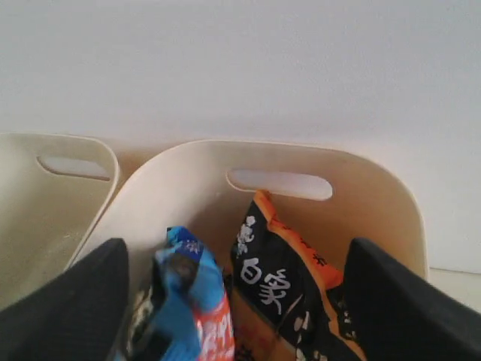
From the hand's current position, the circle bin at [183, 187] is to the left.
Ignoring sideways offset, the circle bin at [183, 187] is ahead of the fingertips along the tool axis by 5.4 inches.
